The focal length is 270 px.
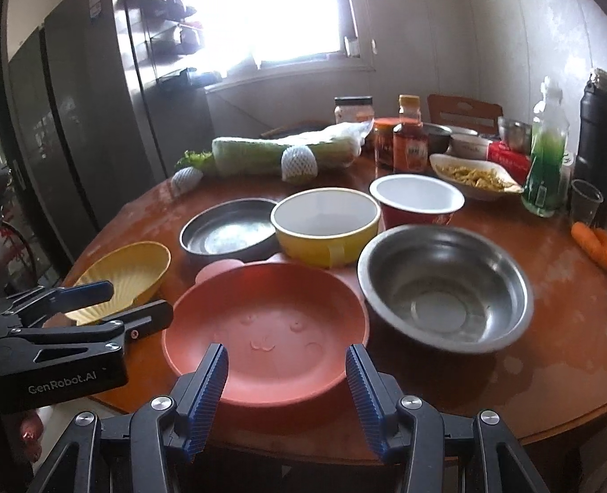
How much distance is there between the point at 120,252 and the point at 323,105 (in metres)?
1.335

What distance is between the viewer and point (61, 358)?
7.5 cm

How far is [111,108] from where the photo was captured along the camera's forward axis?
2.513 ft

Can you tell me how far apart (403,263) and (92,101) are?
1.223m

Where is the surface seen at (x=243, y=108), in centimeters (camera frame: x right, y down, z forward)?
(-31.9, -77.9, 136.8)

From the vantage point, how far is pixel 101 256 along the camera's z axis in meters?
0.369

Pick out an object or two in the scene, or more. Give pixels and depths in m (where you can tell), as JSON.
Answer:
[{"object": "yellow shell-shaped dish", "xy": [125, 276], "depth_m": 0.298}, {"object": "pink eared plate", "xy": [267, 325], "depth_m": 0.216}, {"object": "green bottle", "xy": [546, 152]}, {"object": "flat steel pan", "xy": [227, 231], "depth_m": 0.362}, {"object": "yellow handled bowl", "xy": [325, 227], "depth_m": 0.320}, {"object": "steel bowl", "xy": [443, 286], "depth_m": 0.231}]

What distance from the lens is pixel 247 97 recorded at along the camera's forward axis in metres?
1.335

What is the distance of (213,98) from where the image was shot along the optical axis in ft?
4.369

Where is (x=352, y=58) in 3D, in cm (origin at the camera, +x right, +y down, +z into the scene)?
(26.4, -99.6, 117.8)

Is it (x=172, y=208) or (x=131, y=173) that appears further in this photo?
(x=131, y=173)

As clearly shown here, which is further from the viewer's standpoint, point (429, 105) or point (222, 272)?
point (429, 105)

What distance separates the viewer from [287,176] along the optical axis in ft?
1.471

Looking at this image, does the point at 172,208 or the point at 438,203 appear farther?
the point at 172,208

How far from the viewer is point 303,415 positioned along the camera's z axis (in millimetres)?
152

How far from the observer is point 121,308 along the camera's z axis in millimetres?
249

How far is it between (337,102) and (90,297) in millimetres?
643

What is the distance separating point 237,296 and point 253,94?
1.417m
